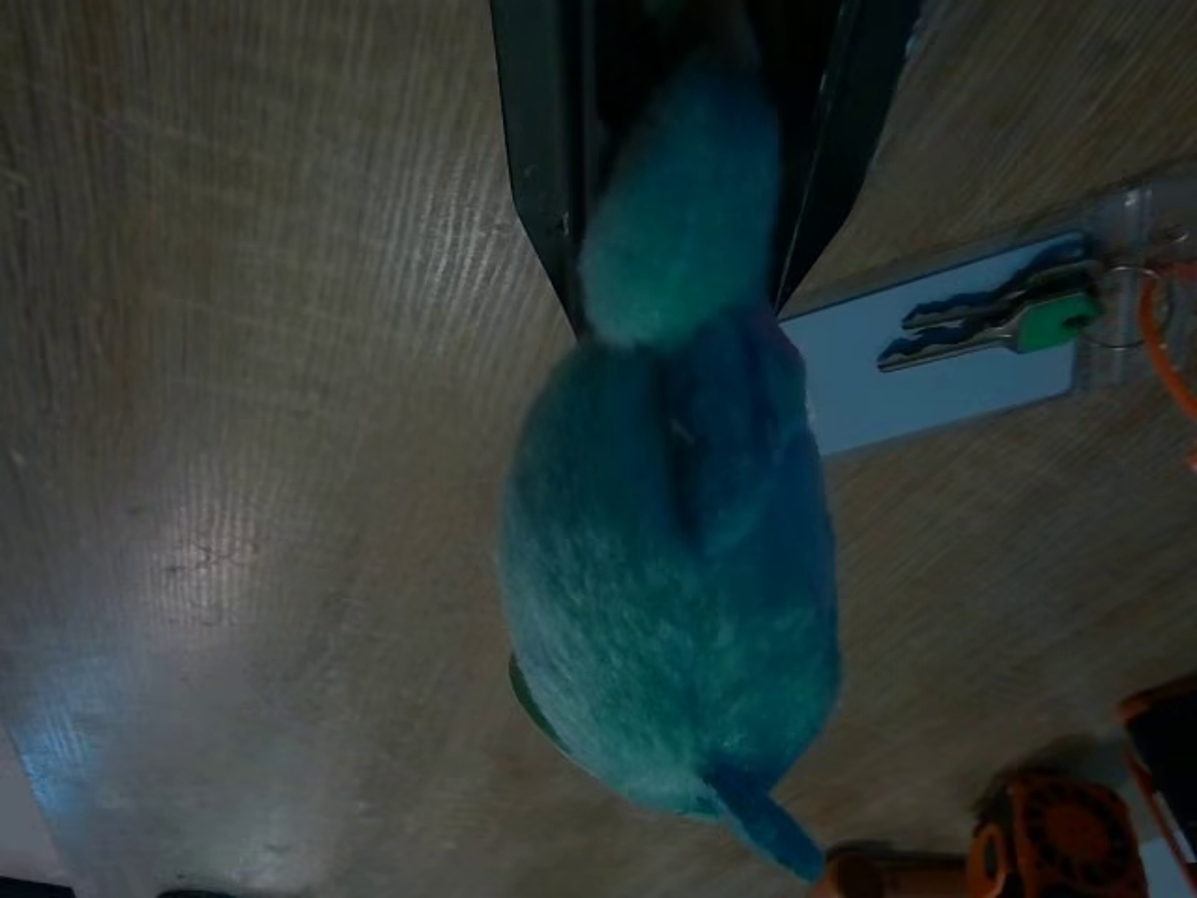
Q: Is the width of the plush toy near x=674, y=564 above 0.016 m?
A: yes
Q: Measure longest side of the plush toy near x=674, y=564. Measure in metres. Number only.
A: 0.076
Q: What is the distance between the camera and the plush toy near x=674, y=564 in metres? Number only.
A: 0.070
